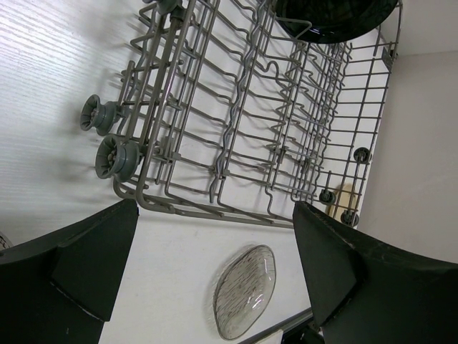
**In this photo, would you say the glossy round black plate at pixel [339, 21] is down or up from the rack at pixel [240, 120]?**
up

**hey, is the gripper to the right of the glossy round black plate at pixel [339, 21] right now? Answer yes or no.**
no

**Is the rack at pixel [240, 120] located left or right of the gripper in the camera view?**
right

